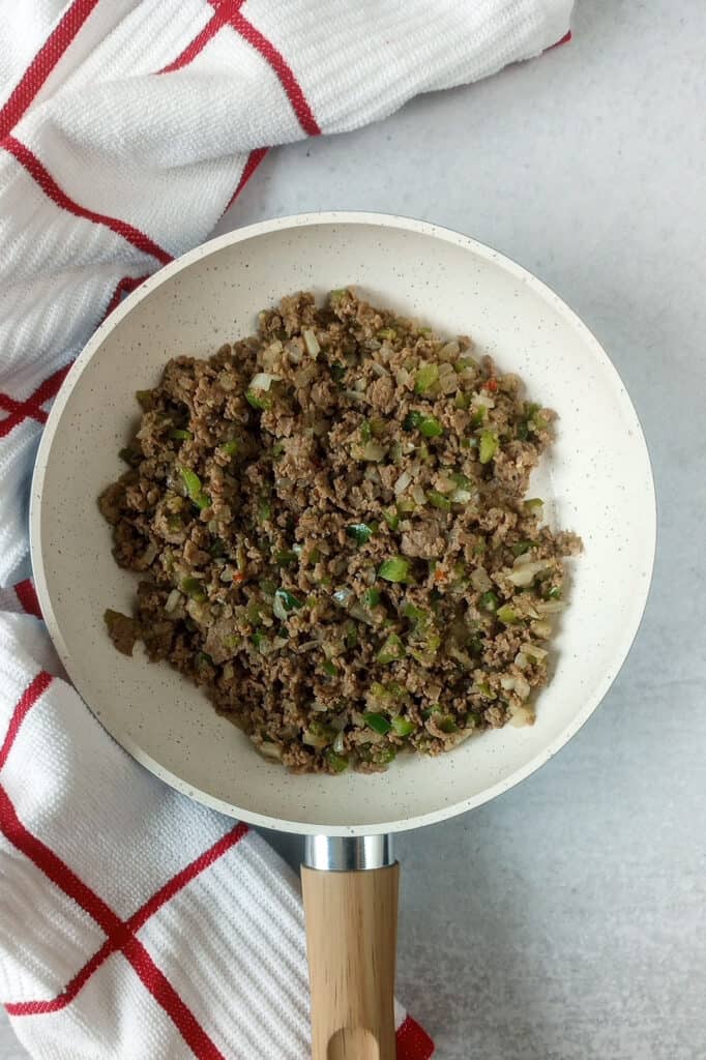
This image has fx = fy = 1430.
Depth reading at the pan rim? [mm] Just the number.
575
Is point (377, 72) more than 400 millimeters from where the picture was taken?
Yes.
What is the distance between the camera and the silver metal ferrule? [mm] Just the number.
570
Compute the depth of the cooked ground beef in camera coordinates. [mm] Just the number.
588
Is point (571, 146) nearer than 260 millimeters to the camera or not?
No.
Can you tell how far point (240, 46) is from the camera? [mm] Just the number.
598
